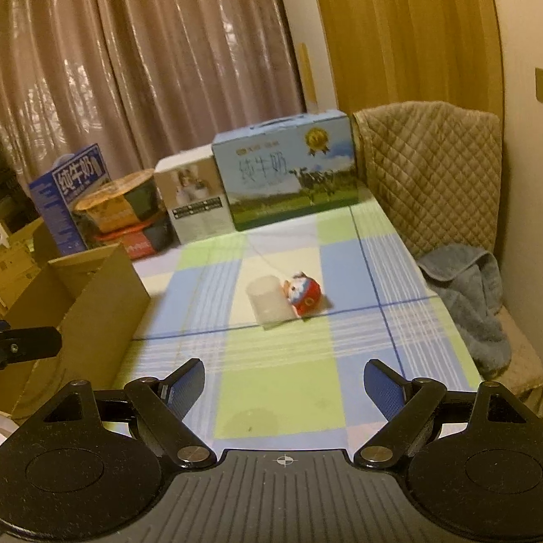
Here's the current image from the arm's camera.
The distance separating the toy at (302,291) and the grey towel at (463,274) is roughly 54.0 cm.
